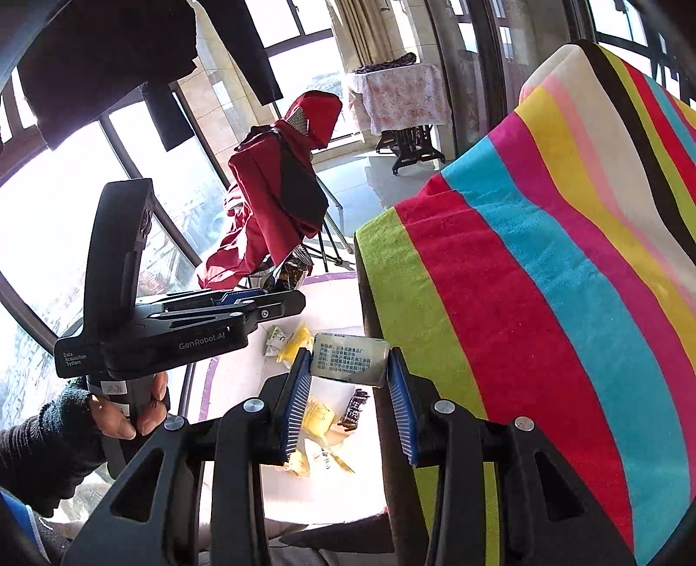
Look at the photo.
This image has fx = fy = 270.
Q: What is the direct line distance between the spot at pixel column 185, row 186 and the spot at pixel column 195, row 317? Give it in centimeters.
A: I get 160.5 cm.
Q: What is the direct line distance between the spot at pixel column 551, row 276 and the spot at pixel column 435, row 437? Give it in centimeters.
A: I get 15.3 cm.
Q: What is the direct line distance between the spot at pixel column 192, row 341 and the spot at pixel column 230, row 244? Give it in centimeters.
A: I get 90.8 cm.
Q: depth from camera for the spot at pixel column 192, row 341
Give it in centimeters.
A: 11.5 cm, roughly.
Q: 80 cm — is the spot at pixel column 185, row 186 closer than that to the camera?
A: No.
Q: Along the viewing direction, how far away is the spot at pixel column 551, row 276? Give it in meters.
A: The spot at pixel column 551, row 276 sits about 0.151 m away.
